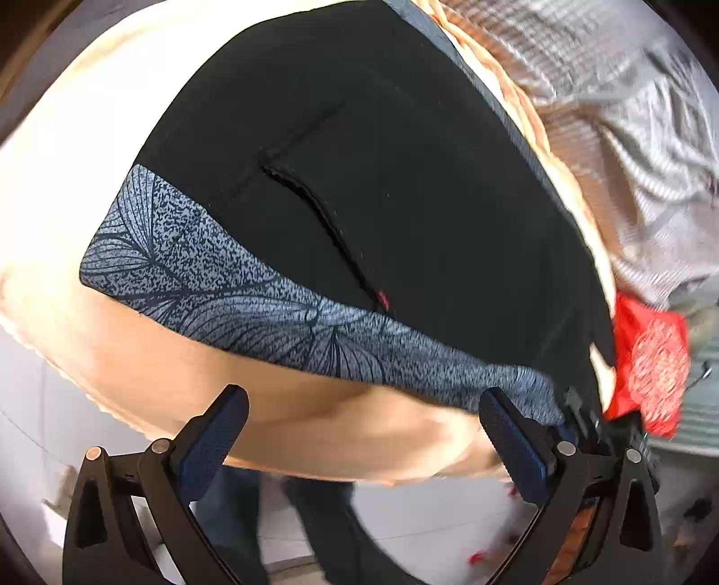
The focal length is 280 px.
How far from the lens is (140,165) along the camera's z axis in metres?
0.086

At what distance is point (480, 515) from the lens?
107.0 centimetres

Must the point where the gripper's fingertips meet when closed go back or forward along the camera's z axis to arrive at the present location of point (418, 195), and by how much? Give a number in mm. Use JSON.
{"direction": "forward", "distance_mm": 23}

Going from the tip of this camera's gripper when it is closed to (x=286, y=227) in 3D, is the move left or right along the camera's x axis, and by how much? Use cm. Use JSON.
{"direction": "left", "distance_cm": 3.3}

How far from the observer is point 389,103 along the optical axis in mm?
147

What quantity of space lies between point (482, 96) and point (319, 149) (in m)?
0.238

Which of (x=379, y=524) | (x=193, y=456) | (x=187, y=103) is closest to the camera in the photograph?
(x=193, y=456)

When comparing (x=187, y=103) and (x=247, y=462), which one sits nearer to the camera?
(x=187, y=103)

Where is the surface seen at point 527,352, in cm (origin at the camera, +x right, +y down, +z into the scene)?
(15.8, 4.4, 22.9)

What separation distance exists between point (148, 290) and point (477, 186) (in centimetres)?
22.6

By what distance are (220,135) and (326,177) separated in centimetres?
5.7

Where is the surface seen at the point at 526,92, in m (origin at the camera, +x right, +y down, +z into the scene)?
(0.244, -0.315, 0.265)

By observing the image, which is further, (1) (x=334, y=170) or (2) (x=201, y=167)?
(1) (x=334, y=170)

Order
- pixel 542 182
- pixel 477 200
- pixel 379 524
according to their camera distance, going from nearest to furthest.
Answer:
pixel 477 200
pixel 542 182
pixel 379 524

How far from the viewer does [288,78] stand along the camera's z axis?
0.112 meters

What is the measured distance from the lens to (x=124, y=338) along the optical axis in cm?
10.2

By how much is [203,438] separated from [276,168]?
0.371 ft

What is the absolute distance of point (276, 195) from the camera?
0.114 m

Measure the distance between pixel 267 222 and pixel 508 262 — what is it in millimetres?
192

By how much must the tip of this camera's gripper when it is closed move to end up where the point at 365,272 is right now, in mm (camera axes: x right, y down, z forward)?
(2, -51, 6)

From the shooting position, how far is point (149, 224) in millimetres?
92

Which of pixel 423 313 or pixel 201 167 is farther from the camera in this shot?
pixel 423 313

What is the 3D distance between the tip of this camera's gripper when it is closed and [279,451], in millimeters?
86

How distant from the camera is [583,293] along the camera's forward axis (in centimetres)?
33.3

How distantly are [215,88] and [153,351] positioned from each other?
138 millimetres

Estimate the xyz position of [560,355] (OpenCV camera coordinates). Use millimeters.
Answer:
(243, 61, 274)

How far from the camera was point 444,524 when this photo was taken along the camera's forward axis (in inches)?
36.85
